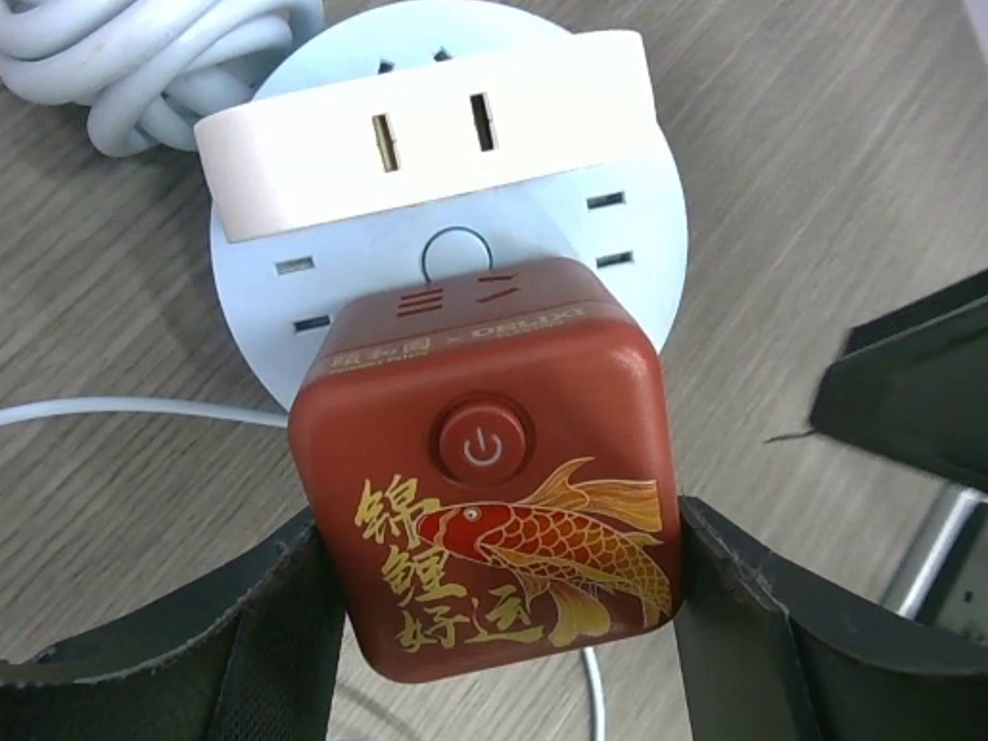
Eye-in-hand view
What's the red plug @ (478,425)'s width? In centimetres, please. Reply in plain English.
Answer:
The red plug @ (478,425) has a width of 5.4 cm.
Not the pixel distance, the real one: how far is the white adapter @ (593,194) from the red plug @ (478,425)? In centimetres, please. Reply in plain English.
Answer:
The real-world distance between the white adapter @ (593,194) and the red plug @ (478,425) is approximately 6.9 cm.
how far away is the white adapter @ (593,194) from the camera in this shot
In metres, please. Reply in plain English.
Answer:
The white adapter @ (593,194) appears at a camera distance of 0.153 m.
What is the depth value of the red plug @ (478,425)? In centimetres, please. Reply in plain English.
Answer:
Relative to the camera, the red plug @ (478,425) sits at a depth of 10.6 cm.
